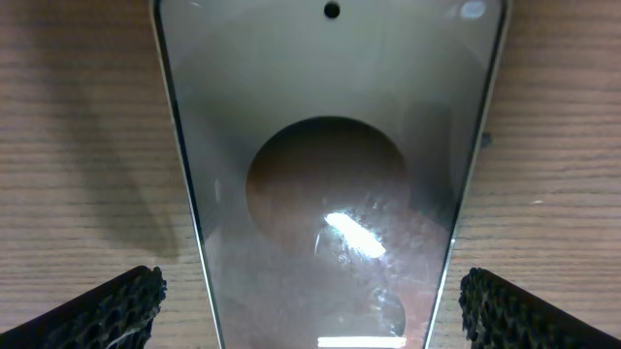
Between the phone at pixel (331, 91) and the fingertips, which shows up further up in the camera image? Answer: the phone at pixel (331, 91)
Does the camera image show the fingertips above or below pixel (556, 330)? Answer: above
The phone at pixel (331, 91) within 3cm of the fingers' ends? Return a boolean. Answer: false
